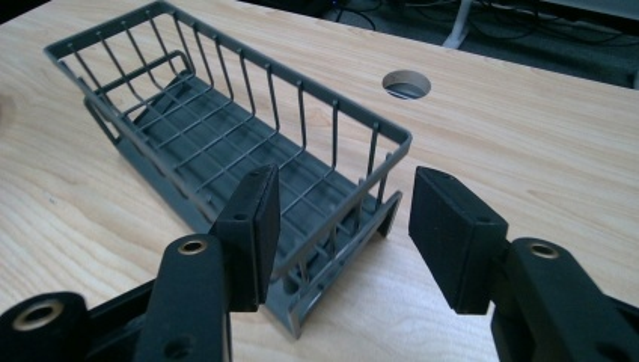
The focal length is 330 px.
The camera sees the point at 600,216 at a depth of 238 millimeters.
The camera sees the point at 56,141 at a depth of 308 millimeters.
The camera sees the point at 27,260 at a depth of 236 millimeters.
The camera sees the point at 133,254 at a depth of 235 millimeters.
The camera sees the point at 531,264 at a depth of 62 millimeters.
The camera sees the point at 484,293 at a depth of 76 millimeters.
